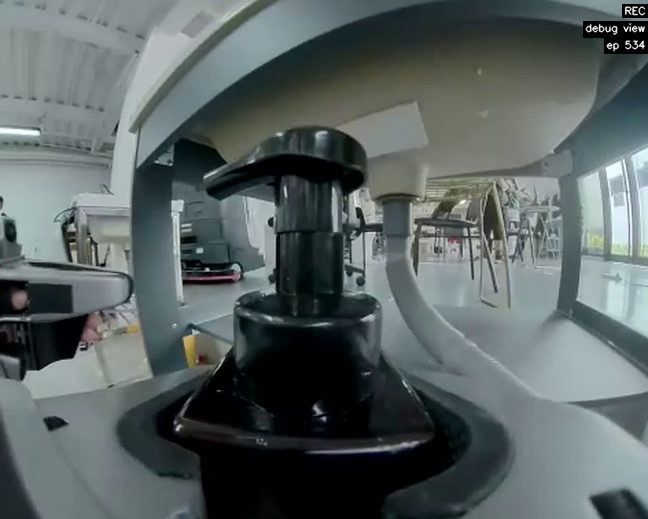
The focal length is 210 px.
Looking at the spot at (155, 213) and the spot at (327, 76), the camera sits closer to the spot at (327, 76).
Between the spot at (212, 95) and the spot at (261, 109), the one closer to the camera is the spot at (212, 95).
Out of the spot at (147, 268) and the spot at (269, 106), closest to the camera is the spot at (269, 106).
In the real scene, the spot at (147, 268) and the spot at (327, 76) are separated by 32.2cm, point to point.
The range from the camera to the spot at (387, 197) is 24.9cm.
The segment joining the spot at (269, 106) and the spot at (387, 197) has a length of 16.6cm.
